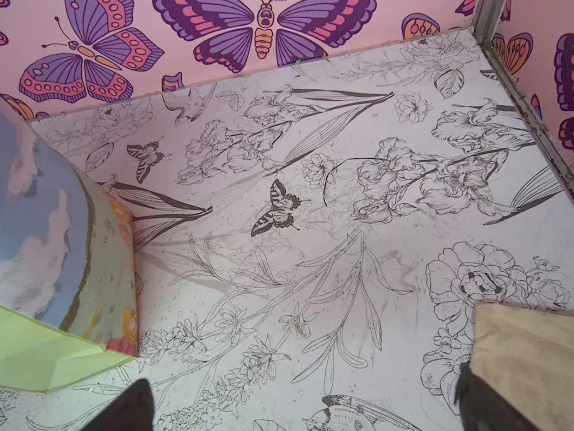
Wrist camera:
Prompt: Sideways move to line up with the tan cloth @ (555, 362), please.
Response: My estimate is 22.9 cm right.

Prompt: Advance the TCP 6 cm along its approach direction: would it remain short of the tan cloth @ (555, 362)?
Response: Yes

